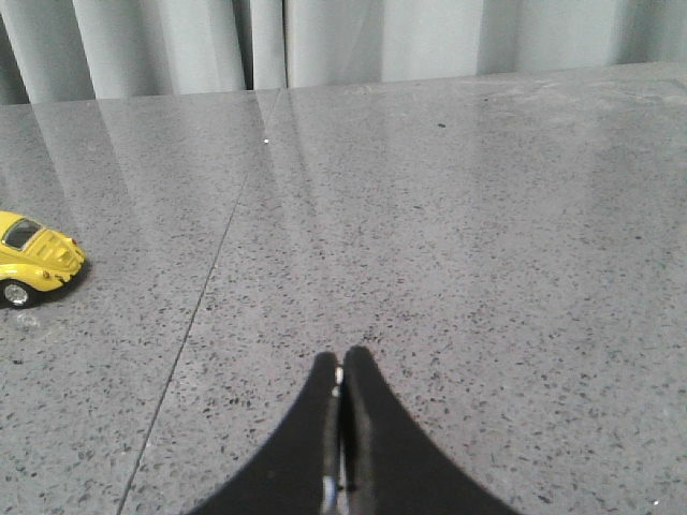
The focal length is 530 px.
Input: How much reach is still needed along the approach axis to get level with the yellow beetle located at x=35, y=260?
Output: Approx. 15.1 centimetres.
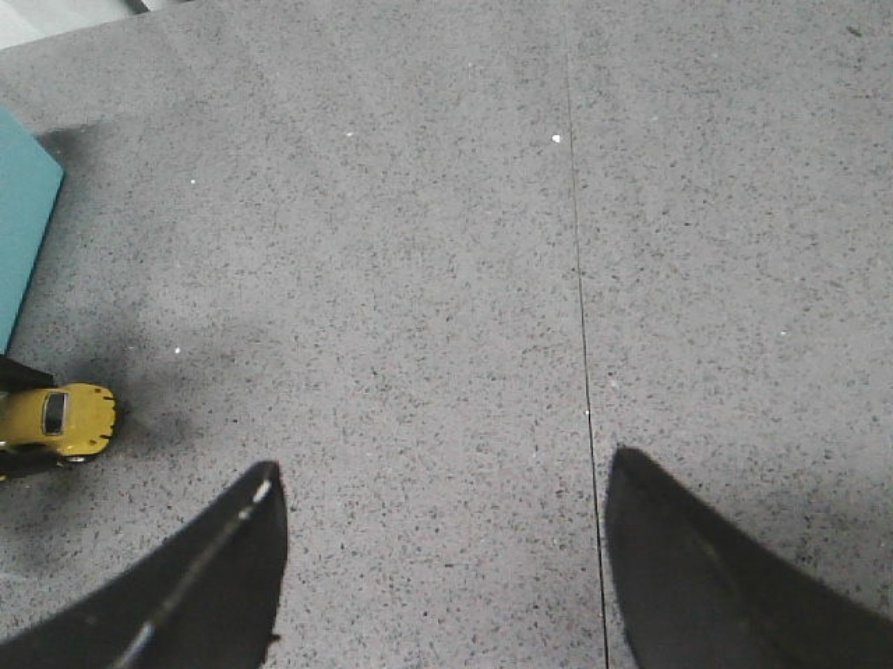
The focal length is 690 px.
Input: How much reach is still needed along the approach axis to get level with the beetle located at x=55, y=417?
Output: Approx. 25.4 centimetres.
